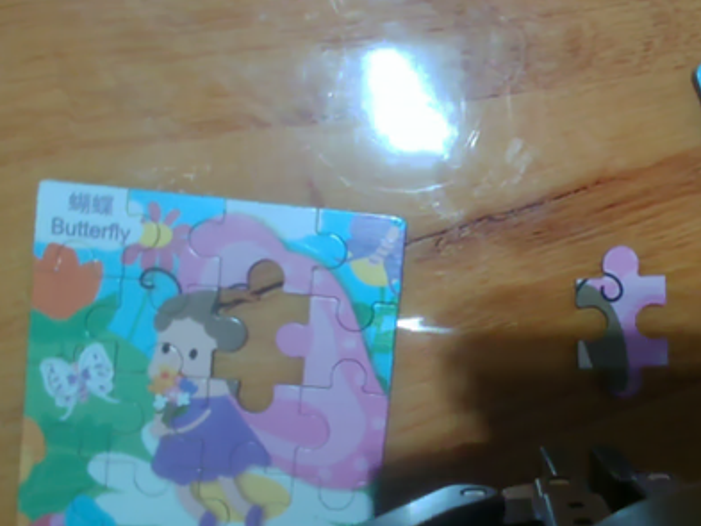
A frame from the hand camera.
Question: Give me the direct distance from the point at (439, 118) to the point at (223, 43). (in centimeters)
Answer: ~7.5 centimetres.

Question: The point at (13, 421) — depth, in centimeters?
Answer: ~28.7 centimetres.

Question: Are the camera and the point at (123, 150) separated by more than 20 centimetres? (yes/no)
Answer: Yes.

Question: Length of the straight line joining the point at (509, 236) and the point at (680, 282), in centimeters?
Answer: ~6.1 centimetres.

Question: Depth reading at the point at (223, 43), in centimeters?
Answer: ~27.6 centimetres.

